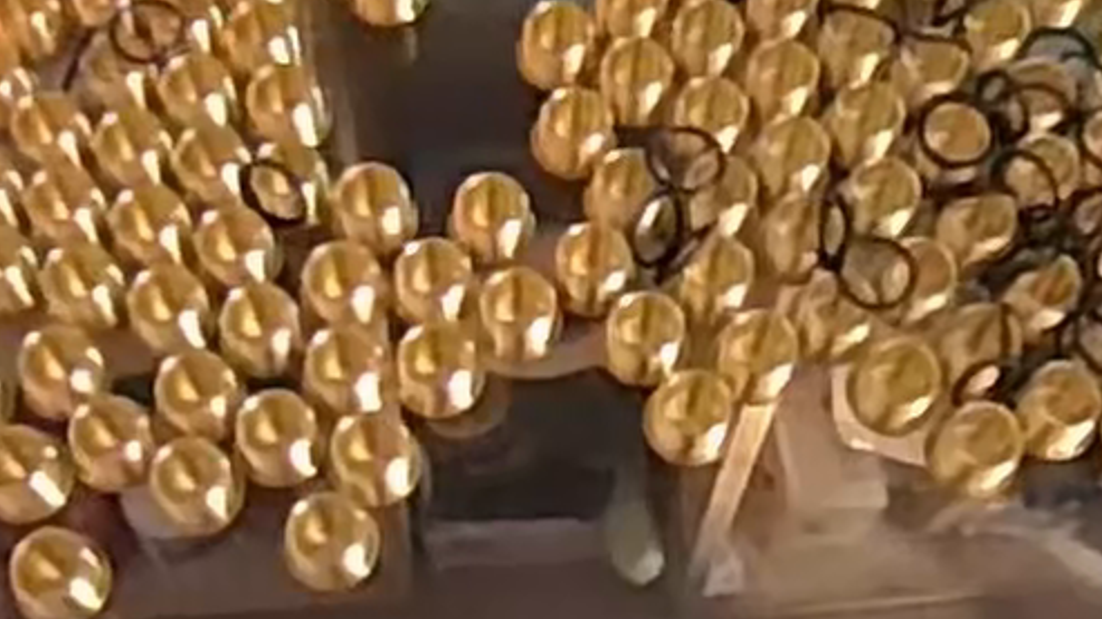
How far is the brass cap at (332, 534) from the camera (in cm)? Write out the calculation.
Endpoints: (331, 488), (331, 596)
Physical span ~ 2.4 cm
Apparent span = 596 - 488 = 108 px
Focal length ~ 1640 px
Depth = focal length * physical span / apparent span = 1640 * 2.4 / 108 = 36.4 cm
